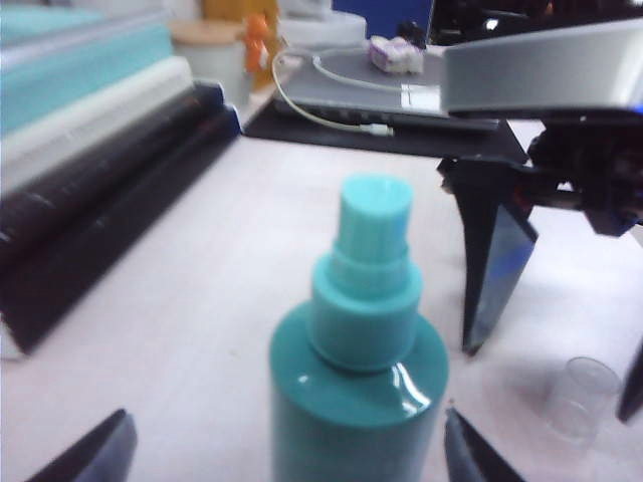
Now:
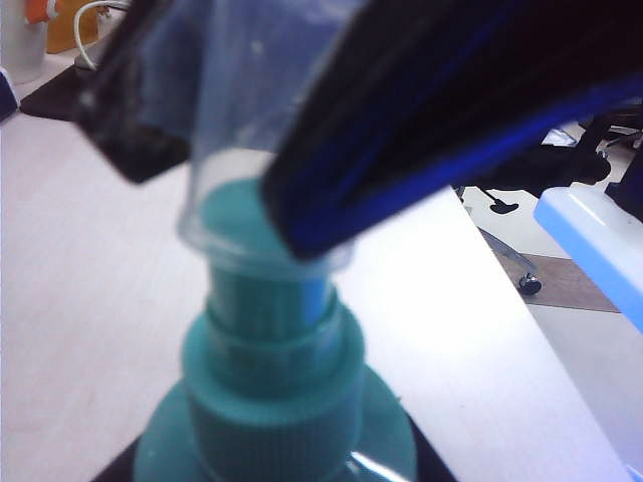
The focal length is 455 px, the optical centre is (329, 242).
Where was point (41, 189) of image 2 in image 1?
[270, 184]
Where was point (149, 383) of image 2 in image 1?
hidden
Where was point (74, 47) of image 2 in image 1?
[265, 87]
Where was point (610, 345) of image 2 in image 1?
out of view
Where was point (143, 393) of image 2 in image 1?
hidden
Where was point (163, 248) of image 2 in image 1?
hidden
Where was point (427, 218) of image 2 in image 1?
hidden
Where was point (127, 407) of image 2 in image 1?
hidden
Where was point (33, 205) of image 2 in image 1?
[268, 194]
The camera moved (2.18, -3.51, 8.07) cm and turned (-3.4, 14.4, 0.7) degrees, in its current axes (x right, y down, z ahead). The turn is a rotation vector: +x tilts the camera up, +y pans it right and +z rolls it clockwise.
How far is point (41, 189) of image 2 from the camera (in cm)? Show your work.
In image 1: (270, 184)
Lens distortion: small
Corrected for the turn = (270, 184) rotated by (3.4, -14.4, -0.7) degrees = (145, 153)
Shift in x = 145 - 41 = 104 px
Pixels from centre = 145 - 329 = -184 px
Depth = (focal length · move right - pixels from centre · move ahead) / shift = (455 · 2.18 - (-184) · 8.07) / 104 = (991.9 - (-1484.88)) / 104 = 2476.78 / 104 = 23.8 cm
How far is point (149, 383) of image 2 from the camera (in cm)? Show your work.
In image 1: hidden, so can't triangulate
Estimated depth ≈ 16.3 cm
